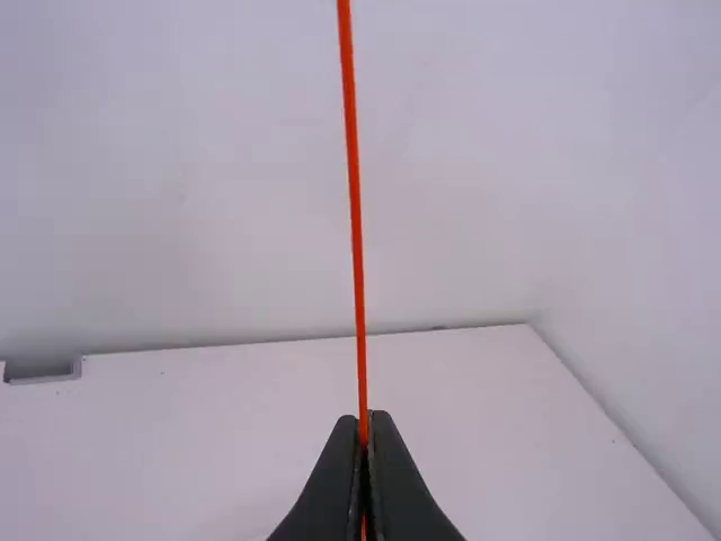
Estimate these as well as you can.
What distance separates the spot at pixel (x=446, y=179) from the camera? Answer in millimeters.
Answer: 567
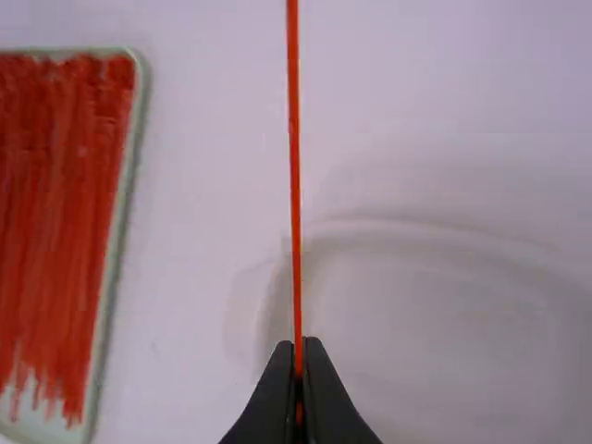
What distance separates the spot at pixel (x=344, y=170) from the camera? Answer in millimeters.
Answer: 258
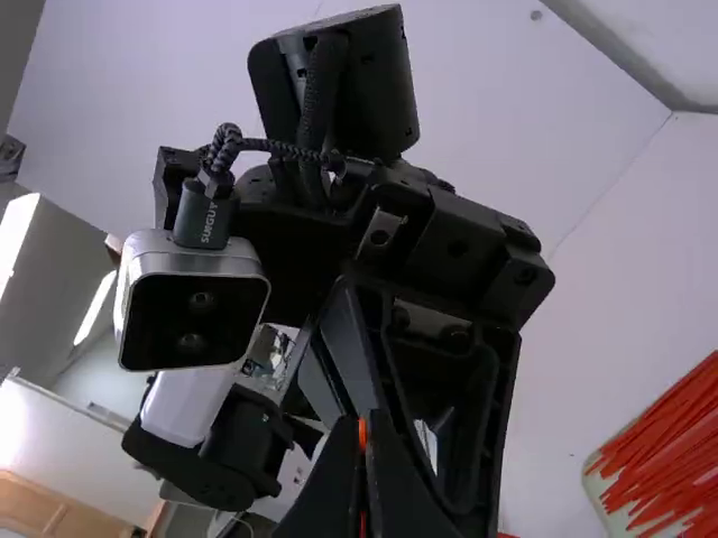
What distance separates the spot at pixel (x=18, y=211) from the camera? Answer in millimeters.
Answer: 3148
